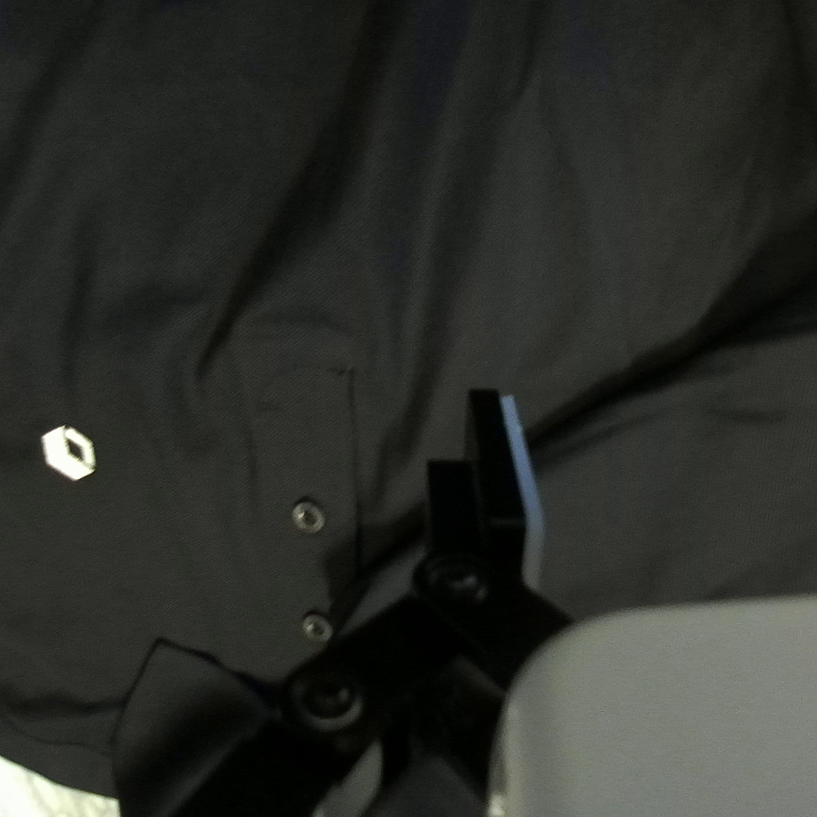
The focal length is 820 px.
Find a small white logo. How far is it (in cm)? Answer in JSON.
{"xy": [69, 454], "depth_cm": 29.7}
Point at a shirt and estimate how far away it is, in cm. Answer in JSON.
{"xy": [637, 198], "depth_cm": 21.3}
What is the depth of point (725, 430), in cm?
23.6
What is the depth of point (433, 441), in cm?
25.6
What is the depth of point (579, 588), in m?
0.274
